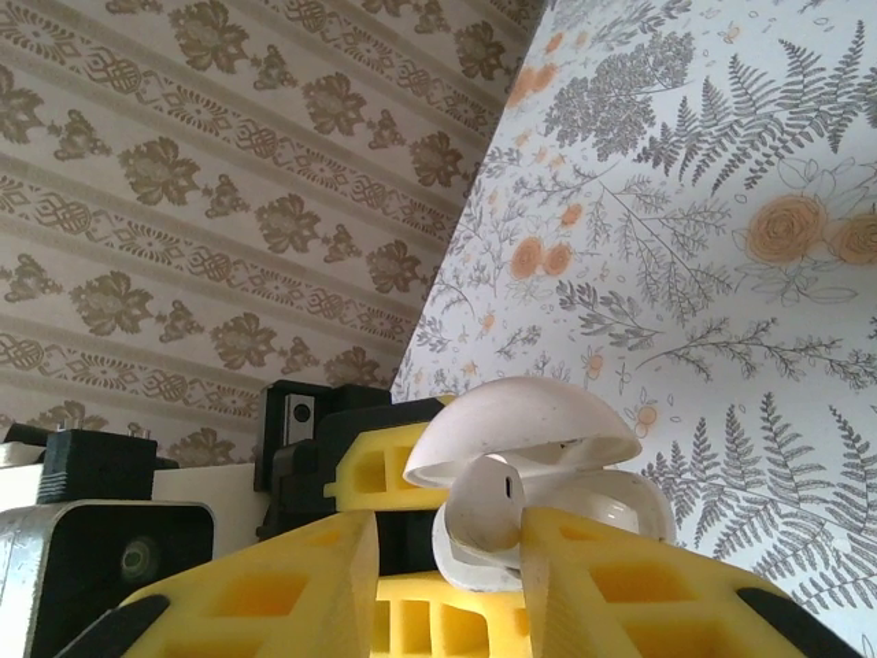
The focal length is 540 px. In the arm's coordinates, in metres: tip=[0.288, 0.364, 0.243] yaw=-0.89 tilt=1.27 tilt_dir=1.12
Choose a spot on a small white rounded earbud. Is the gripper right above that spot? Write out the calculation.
Small white rounded earbud: pixel (480, 528)
Where the gripper would land: (453, 533)
Error right in the image ≈ 0.004 m
Error up in the image ≈ 0.000 m
Image right, in the arm's axes = (cos(yaw), sin(yaw)) = (cos(-0.89), sin(-0.89)) = (0.629, -0.777)
Image up, in the arm's axes = (-sin(yaw), cos(yaw)) = (0.777, 0.629)
Move = error right * image right + error up * image up = 0.004 * (0.629, -0.777) + 0.000 * (0.777, 0.629) = (0.003, -0.003) m
Target = tip + move = (0.288, 0.364) + (0.003, -0.003) = (0.291, 0.361) m
Length of the move = sqrt(0.003^2 + (-0.003)^2) = 0.004 m
Lined up (within 0.02 m)? 0.004 < 0.02, so yes
